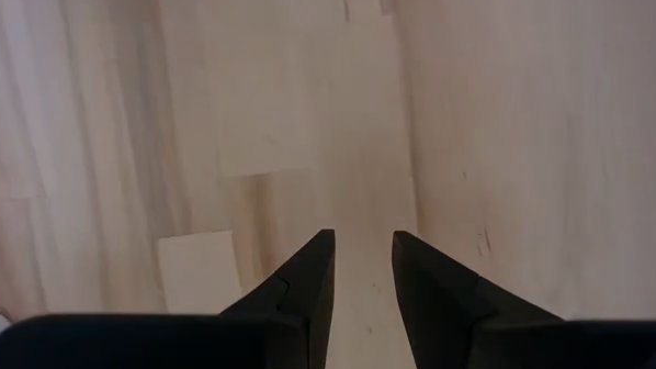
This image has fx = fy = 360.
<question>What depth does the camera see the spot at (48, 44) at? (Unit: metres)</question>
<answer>0.187 m or so.</answer>
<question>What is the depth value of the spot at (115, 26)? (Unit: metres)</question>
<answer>Close to 0.182 m.</answer>
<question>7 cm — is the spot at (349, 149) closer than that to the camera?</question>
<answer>No.</answer>
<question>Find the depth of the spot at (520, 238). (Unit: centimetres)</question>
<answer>I'd say 16.5 cm.</answer>
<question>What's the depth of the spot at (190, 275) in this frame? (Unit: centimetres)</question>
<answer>18.6 cm.</answer>
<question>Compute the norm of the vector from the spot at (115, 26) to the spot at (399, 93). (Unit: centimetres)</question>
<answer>It's about 14.7 cm.</answer>
